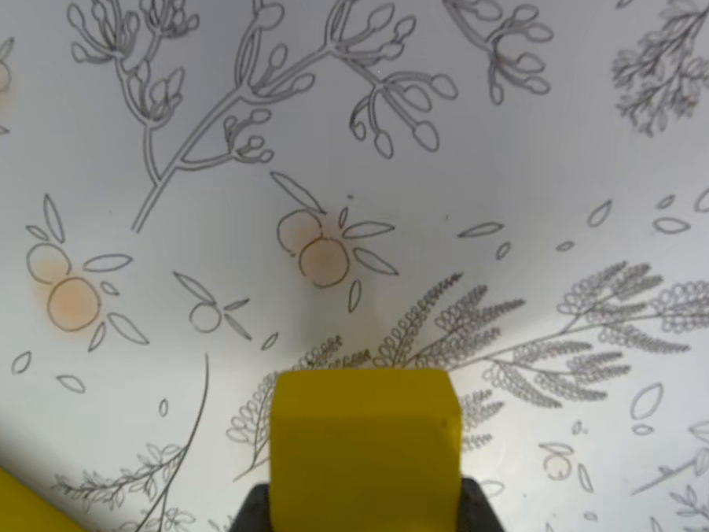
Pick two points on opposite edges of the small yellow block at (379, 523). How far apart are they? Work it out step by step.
True span ~ 2.9 cm
Edge pixels: (272, 523), (457, 523)
Apparent span = 457 - 272 = 185 px
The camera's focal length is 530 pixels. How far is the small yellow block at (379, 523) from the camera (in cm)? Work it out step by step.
Distance from the camera = focal length * true span / apparent span = 530 * 2.9 / 185 = 8.3 cm
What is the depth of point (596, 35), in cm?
10.3
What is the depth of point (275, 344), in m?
0.119
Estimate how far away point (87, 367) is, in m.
0.123
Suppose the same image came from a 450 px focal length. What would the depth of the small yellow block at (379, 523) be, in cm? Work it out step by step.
Distance from the camera = focal length * true span / apparent span = 450 * 2.9 / 185 = 7.1 cm
